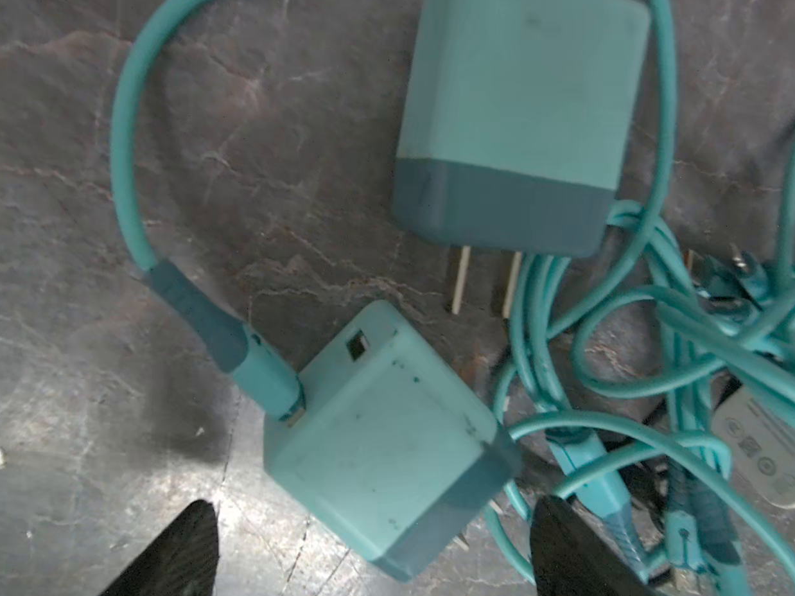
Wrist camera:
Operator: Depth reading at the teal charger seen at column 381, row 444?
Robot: About 0.088 m.
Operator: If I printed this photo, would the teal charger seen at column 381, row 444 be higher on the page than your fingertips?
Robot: Yes.
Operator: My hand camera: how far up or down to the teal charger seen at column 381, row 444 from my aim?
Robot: 0.020 m up.
